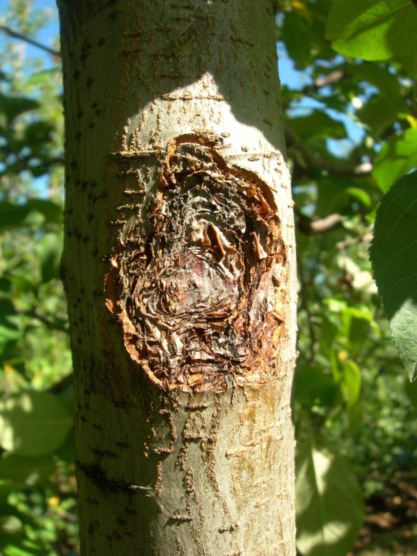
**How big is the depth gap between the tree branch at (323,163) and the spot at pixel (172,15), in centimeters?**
27.6 cm.

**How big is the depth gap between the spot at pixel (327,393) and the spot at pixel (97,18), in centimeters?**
17.9 cm.

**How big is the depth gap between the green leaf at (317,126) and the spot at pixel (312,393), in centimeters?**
10.1 cm.

